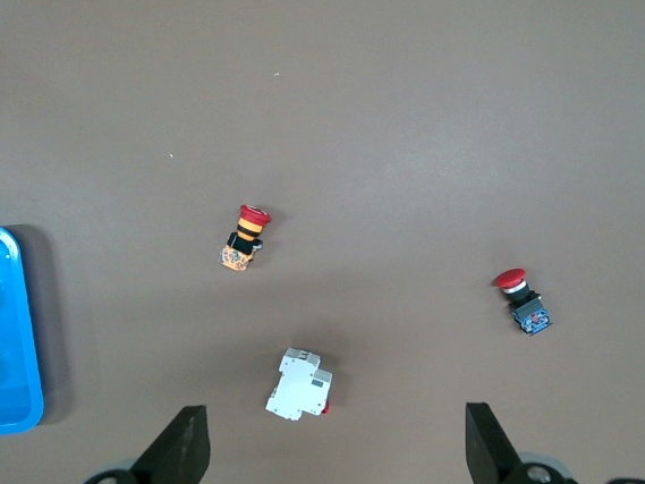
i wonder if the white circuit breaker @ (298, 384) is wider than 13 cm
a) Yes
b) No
b)
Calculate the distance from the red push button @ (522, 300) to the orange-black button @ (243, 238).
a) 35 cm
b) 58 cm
a)
